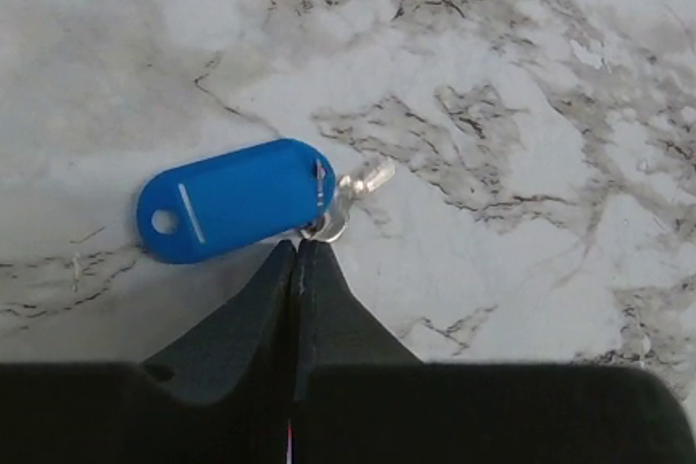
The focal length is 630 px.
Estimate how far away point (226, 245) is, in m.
0.141
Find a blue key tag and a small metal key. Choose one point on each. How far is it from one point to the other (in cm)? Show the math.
Blue key tag: pixel (215, 207), depth ≈ 14.1 cm
Small metal key: pixel (376, 174), depth ≈ 17.0 cm
Offset across the image ≈ 3.9 cm
Depth offset = 17.0 - 14.1 = 2.9 cm
Distance = sqrt(offset across the image^2 + depth offset^2) = sqrt(3.9^2 + 2.9^2) = 4.9 cm
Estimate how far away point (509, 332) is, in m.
0.181
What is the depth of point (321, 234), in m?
0.159
